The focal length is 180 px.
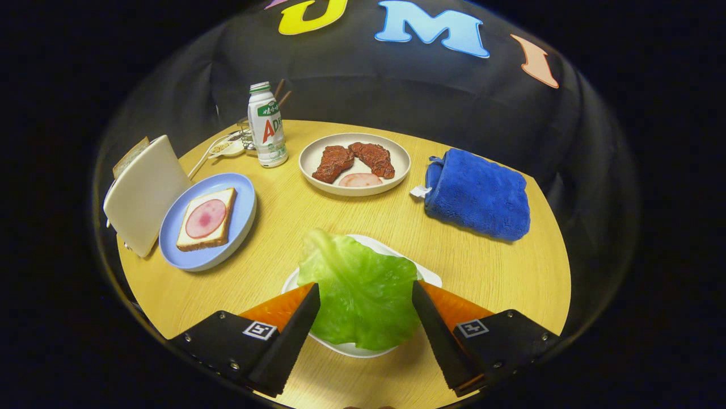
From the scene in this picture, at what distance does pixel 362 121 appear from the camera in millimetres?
650

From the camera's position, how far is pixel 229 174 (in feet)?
0.955

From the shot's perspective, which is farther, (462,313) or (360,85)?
(360,85)

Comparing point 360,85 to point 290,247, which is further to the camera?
point 360,85

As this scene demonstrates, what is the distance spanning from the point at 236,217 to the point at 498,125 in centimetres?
72.4

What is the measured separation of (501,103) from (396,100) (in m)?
0.369

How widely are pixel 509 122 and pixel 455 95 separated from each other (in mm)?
200

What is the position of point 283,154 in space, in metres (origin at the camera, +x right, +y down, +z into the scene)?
(-0.193, -0.136, 0.367)

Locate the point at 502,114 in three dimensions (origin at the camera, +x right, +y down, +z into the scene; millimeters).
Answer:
(420, -330, 373)

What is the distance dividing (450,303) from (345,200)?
0.249 meters

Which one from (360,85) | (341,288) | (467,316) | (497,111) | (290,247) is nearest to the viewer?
(467,316)

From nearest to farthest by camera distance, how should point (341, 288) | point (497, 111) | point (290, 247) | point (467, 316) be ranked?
point (467, 316) < point (341, 288) < point (290, 247) < point (497, 111)

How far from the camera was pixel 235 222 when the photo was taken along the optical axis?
0.789ft

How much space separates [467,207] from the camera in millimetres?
259

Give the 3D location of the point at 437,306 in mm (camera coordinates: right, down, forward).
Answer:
(43, 71, 92)

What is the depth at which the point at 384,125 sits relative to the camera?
0.621 meters

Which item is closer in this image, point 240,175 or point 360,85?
point 240,175

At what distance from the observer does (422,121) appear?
54.4 centimetres

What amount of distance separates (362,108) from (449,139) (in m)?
0.354

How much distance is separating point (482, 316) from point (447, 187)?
0.225 metres

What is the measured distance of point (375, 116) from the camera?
61.1cm

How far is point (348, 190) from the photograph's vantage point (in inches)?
11.06

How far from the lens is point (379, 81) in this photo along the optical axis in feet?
1.648
